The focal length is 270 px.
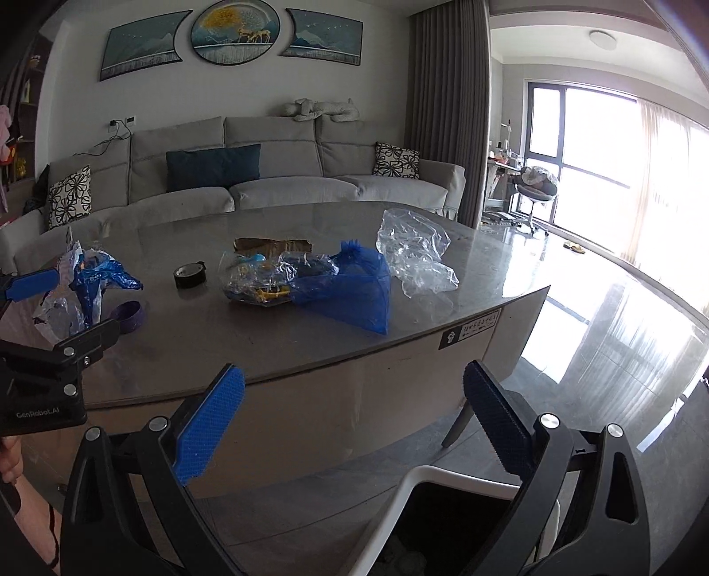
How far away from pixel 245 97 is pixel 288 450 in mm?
2354

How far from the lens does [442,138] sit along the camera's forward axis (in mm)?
2097

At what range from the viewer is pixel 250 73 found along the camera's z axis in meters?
1.55

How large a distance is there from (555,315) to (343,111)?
6.903 ft

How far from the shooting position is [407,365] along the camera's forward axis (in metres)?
0.29

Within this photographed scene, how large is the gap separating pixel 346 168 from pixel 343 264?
189.1 centimetres

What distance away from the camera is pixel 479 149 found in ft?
6.01

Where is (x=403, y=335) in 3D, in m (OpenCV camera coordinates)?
(0.049, 0.042, 0.265)

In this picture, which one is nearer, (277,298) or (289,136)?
(277,298)

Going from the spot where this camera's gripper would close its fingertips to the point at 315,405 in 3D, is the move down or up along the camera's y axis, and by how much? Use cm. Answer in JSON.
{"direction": "down", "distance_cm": 7.6}

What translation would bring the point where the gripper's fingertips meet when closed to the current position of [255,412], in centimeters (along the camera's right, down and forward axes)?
(-9.2, 7.4, 9.3)

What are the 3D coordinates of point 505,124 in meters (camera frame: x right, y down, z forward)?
(2.194, -2.447, 2.941)

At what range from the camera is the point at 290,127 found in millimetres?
1779

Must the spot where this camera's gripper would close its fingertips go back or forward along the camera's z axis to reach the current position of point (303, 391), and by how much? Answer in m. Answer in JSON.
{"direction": "forward", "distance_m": 0.106}

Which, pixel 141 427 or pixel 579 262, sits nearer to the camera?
pixel 141 427

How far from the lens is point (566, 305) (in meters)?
1.23

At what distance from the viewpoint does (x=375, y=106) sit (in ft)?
7.16

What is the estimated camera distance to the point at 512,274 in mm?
423

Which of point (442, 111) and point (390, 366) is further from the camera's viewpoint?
point (442, 111)

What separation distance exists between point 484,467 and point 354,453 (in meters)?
0.36

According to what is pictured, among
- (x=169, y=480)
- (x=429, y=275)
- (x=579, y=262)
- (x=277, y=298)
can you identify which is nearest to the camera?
(x=169, y=480)

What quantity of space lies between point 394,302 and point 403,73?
2.97 meters

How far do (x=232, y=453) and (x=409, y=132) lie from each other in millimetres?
2897

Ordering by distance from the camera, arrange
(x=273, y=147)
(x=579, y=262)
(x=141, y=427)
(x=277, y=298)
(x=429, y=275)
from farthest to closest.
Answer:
1. (x=579, y=262)
2. (x=273, y=147)
3. (x=429, y=275)
4. (x=277, y=298)
5. (x=141, y=427)

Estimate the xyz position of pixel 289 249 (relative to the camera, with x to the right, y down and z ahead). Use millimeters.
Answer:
(-93, -61, 377)

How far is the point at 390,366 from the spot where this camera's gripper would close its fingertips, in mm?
160

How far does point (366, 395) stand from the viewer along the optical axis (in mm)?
285
